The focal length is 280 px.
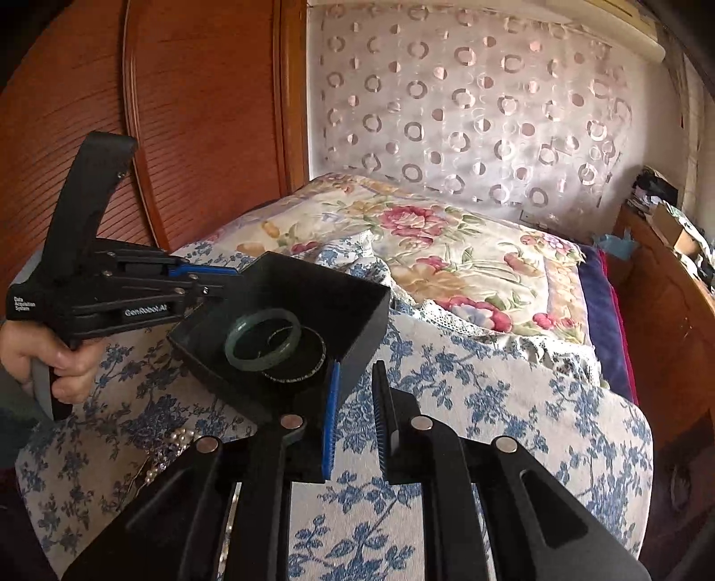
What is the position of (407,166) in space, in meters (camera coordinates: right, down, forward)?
(0.384, -1.000, 1.850)

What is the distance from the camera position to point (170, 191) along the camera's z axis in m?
0.743

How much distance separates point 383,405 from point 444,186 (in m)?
2.038

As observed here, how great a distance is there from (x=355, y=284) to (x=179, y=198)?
3.036 ft

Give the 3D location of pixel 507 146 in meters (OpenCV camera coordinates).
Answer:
(1.009, -1.033, 1.420)

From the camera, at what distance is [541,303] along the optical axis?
69.8 cm

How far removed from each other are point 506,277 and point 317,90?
2.015m

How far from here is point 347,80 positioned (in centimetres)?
157.5

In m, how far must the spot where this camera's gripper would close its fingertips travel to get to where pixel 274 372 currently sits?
0.098

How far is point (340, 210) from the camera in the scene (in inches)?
43.94

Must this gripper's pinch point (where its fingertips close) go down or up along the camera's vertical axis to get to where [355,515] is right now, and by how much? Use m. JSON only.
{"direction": "down", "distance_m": 0.098}

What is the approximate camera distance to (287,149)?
119.1 cm

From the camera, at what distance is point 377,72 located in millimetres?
1457

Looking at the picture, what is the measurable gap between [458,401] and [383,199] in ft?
3.864

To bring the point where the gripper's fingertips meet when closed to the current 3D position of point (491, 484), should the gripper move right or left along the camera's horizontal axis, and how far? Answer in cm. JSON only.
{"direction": "right", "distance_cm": 3.6}

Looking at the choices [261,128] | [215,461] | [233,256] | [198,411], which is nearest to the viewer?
[215,461]

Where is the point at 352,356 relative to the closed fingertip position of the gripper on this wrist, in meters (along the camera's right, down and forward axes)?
(-0.004, -0.002, 0.043)

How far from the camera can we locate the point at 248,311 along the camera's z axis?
0.820 feet

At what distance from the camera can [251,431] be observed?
17.8cm

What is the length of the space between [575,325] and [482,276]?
0.345m

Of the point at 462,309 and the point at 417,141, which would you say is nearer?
the point at 462,309

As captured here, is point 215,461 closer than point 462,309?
Yes

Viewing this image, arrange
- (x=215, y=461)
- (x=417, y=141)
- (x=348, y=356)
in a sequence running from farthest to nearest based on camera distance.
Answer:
(x=417, y=141), (x=348, y=356), (x=215, y=461)

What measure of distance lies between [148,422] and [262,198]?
1212mm

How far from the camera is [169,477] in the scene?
49mm

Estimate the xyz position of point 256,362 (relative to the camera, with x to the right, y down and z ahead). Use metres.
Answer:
(-0.077, 0.047, 0.199)

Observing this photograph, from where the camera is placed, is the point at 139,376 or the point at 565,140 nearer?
the point at 139,376
